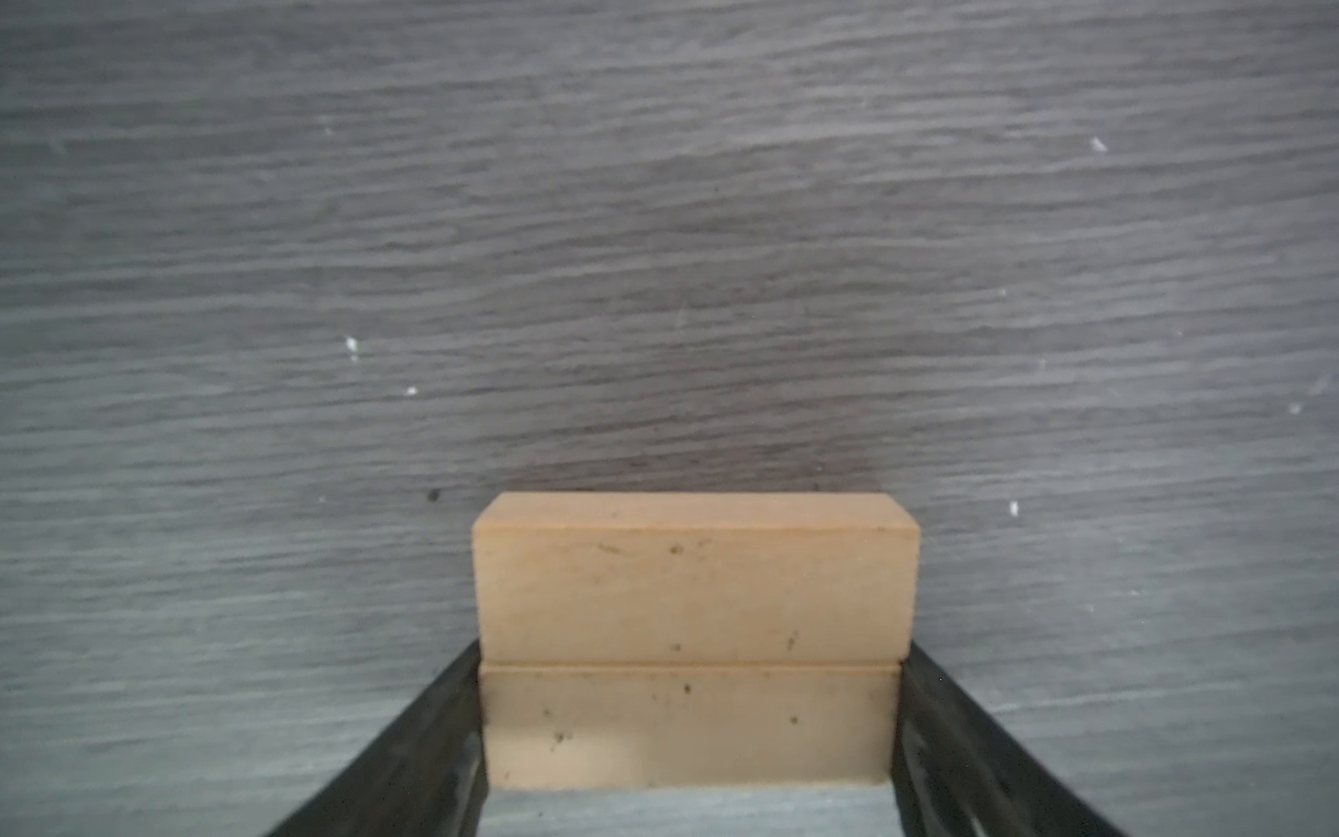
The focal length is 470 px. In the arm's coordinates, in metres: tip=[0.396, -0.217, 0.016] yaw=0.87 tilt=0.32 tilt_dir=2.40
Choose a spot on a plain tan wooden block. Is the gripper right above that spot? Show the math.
Plain tan wooden block: pixel (662, 579)
Spot straight below the gripper: (678, 673)
Gap right in the picture ≈ -0.003 m
Gap up in the picture ≈ 0.027 m
Picture right, in the arm's axes = (cos(yaw), sin(yaw)) = (cos(0.87), sin(0.87)) = (0.645, 0.764)
Picture up, in the arm's axes = (-sin(yaw), cos(yaw)) = (-0.764, 0.645)
Move = gap right × picture right + gap up × picture up = -0.003 × (0.645, 0.764) + 0.027 × (-0.764, 0.645) = (-0.023, 0.015) m
New position = tip + move = (0.396, -0.217) + (-0.023, 0.015) = (0.373, -0.202) m
Distance to move = √((-0.023)² + 0.015²) = 0.027 m
Lined up (within 0.02 m)? 0.027 ≥ 0.02, so no
